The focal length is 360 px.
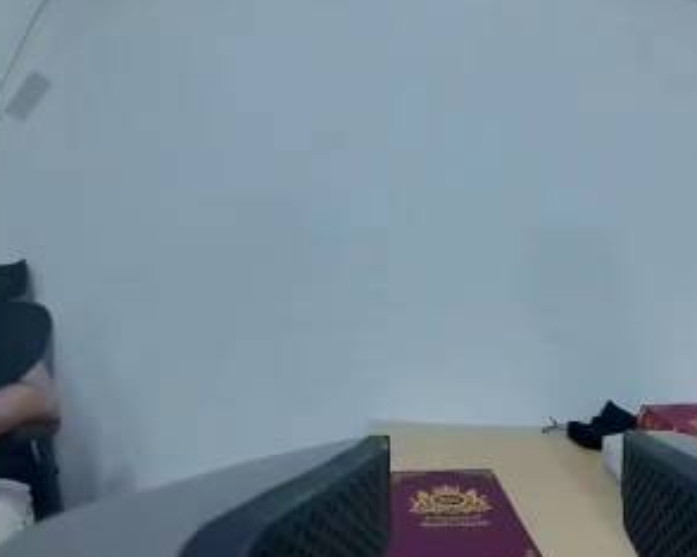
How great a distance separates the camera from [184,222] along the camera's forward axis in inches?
37.80

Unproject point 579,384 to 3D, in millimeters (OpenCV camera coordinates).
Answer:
(503, 257, 688)

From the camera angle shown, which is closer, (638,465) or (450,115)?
(638,465)

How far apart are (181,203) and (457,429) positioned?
86.0 cm

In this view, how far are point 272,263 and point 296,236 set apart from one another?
0.082m

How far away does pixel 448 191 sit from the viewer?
30.95 inches

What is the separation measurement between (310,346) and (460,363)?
0.342m

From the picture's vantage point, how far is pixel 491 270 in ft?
2.476

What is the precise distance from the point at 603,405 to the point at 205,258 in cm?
101.9

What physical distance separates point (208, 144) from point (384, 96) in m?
0.465

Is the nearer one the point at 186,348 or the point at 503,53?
the point at 503,53

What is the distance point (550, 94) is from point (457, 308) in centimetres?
58.3

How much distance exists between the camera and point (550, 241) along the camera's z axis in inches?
28.23

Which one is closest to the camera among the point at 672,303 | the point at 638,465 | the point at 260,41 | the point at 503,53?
the point at 638,465

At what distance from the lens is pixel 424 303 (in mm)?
795

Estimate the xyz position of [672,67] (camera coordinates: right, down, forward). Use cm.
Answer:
(83.1, -61.3, 62.1)

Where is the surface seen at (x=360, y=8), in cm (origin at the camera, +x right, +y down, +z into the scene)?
(-2.5, -71.5, 86.5)

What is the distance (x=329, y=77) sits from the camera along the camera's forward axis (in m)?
0.874

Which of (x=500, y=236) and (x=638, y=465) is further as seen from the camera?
(x=500, y=236)

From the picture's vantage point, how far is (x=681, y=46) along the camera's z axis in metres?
0.610

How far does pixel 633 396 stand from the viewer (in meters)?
0.645

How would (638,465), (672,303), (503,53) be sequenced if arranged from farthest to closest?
(503,53), (672,303), (638,465)

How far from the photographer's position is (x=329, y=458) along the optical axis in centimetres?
8.4
